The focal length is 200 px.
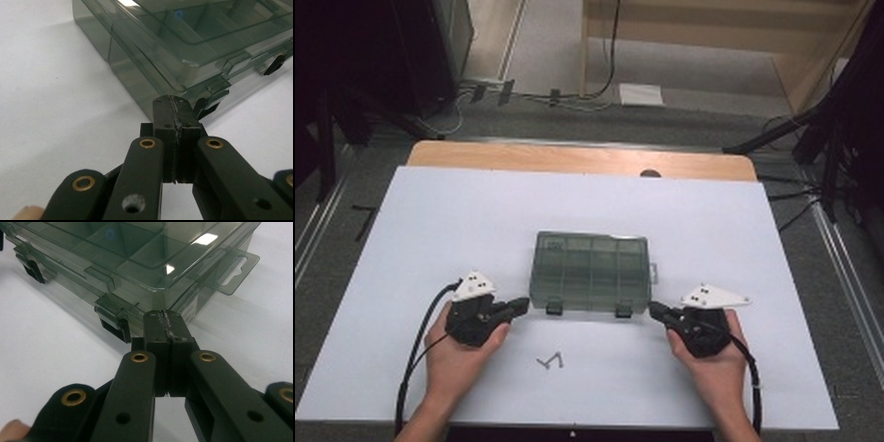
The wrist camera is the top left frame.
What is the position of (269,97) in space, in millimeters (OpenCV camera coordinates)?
(120, -12, 192)

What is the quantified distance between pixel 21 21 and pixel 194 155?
17.2 cm

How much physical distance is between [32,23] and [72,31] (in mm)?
32

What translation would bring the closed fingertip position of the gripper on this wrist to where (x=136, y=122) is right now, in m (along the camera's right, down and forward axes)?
(-0.017, 0.001, 0.023)

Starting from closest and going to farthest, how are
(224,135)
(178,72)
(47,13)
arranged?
1. (178,72)
2. (224,135)
3. (47,13)

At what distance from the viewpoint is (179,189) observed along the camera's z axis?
119mm

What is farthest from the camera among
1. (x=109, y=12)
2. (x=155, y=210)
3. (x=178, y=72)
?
(x=109, y=12)

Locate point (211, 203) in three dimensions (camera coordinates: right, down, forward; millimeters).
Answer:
(21, 30, 64)

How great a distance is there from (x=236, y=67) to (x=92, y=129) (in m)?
0.105

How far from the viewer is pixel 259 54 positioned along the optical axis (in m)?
0.151

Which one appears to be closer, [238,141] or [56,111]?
[56,111]

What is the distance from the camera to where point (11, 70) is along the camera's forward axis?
0.437ft

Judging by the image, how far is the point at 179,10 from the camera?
158 millimetres

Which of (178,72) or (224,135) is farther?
(224,135)

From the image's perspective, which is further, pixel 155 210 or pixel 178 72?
pixel 178 72

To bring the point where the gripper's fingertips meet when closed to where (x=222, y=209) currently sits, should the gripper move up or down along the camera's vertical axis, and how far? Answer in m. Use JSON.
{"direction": "down", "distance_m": 0.020}

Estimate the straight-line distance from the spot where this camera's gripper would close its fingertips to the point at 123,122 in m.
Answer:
0.033

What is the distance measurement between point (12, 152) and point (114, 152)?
55 mm

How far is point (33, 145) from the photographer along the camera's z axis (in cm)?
11.2

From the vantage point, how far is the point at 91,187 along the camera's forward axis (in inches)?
2.13

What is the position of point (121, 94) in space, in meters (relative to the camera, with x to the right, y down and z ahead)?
(-0.018, -0.012, 0.146)

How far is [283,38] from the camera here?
6.36 inches

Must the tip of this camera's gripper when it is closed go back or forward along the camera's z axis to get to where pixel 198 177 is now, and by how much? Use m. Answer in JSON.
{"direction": "back", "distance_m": 0.041}

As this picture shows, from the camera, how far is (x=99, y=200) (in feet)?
0.170

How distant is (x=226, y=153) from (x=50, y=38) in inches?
6.19

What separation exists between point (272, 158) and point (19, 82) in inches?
7.47

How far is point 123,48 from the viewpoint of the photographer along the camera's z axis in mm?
124
